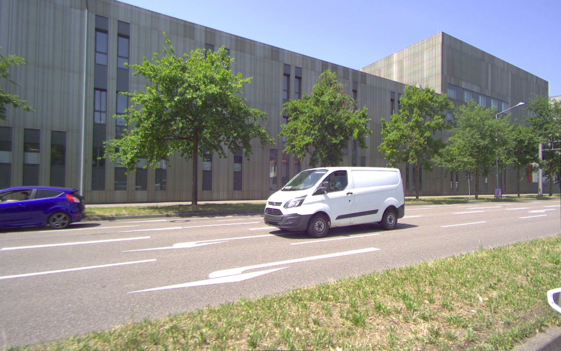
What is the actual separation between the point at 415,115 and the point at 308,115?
10.5 m

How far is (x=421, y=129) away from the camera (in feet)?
81.3

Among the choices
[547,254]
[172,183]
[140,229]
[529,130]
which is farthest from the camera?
[529,130]

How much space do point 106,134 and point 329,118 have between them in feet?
49.9

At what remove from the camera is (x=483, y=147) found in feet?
95.4

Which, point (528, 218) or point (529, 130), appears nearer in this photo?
point (528, 218)

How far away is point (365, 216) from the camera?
29.0 feet

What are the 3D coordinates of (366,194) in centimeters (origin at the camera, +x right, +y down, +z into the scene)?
(258, 49, 884)

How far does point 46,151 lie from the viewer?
715 inches

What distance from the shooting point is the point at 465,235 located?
7.92 meters

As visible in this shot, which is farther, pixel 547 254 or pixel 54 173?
pixel 54 173

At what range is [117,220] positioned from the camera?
38.4 ft

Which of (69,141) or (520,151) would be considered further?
(520,151)

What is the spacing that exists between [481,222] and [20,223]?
15.6 metres

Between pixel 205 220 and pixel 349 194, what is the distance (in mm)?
6099

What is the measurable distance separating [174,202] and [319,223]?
1327 cm

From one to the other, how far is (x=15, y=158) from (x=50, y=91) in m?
4.47

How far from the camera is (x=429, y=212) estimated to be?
14.2 meters

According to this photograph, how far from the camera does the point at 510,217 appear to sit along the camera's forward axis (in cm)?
1213

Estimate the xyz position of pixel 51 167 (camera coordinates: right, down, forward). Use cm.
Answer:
(-1470, -64, 1831)

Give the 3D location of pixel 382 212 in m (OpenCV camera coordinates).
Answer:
(3.23, 1.09, 9.26)

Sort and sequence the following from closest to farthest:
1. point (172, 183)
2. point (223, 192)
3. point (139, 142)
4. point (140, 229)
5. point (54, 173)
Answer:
point (140, 229) < point (139, 142) < point (54, 173) < point (172, 183) < point (223, 192)

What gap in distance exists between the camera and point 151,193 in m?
21.2
